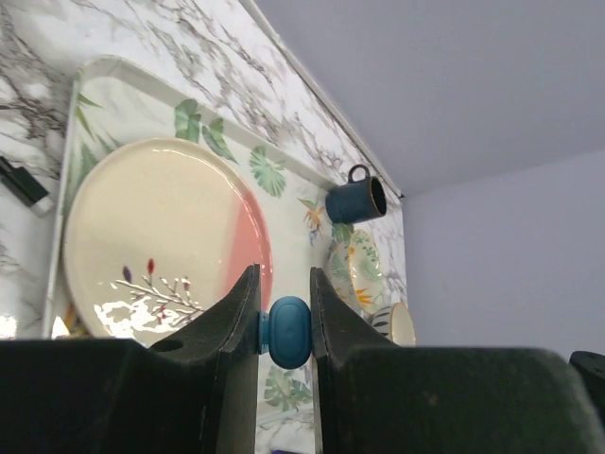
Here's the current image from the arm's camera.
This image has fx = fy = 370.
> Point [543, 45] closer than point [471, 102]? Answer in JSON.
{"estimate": true}
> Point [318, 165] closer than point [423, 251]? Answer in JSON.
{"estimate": true}
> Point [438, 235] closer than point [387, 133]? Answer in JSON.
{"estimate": false}
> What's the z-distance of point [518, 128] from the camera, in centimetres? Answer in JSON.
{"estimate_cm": 73.1}
